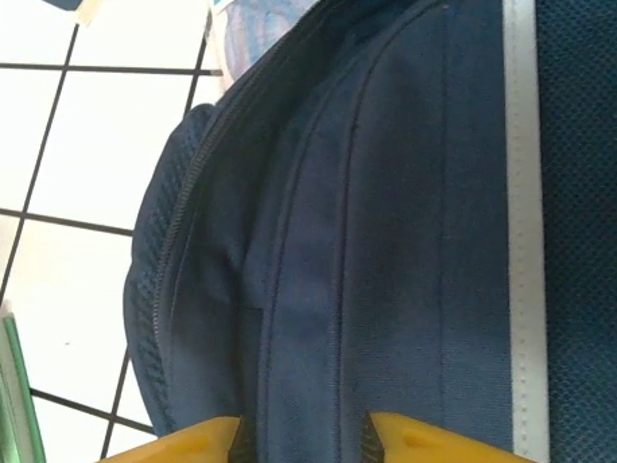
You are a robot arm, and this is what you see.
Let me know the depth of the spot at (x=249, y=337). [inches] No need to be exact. ~8 in.
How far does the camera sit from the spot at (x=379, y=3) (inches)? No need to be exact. ~8 in.
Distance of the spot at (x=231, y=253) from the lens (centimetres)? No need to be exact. ~20 cm.
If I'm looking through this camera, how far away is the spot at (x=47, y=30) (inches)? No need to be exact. ~14 in.
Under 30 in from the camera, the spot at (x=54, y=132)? Yes.
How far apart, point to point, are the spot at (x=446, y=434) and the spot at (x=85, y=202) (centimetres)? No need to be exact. ~28 cm.
